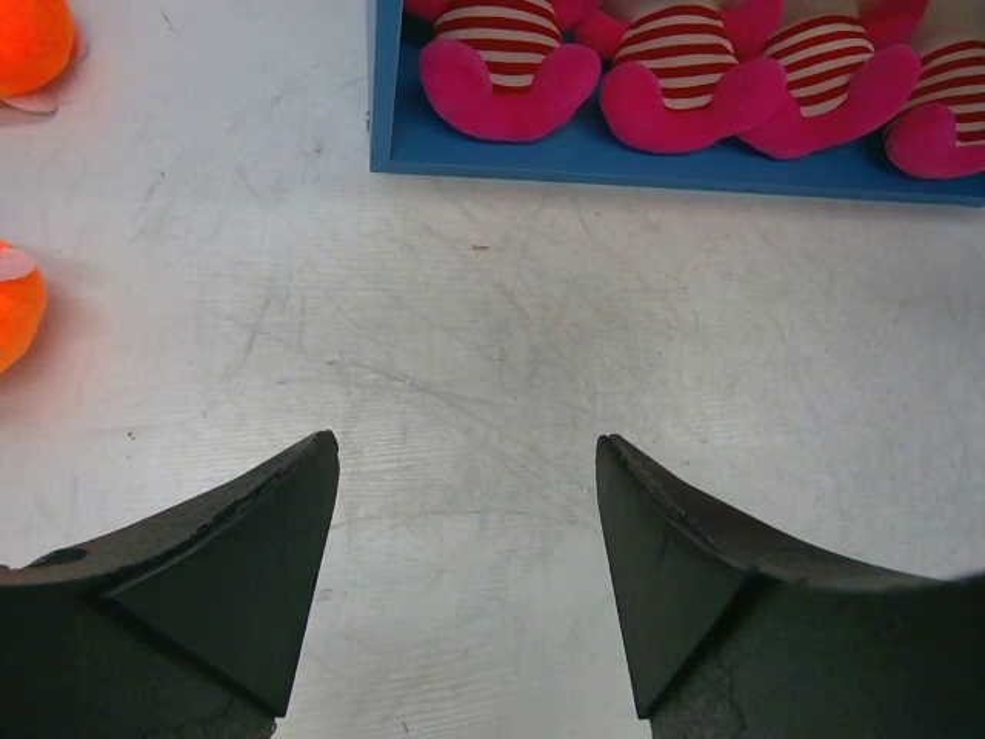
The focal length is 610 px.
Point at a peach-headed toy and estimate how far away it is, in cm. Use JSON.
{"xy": [42, 42], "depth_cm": 33.6}
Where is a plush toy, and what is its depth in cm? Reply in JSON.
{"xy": [500, 73], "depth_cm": 35.7}
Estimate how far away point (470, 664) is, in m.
0.331
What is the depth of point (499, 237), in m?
0.404
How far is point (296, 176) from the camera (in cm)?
38.6
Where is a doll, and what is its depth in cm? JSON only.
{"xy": [934, 142], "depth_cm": 42.6}
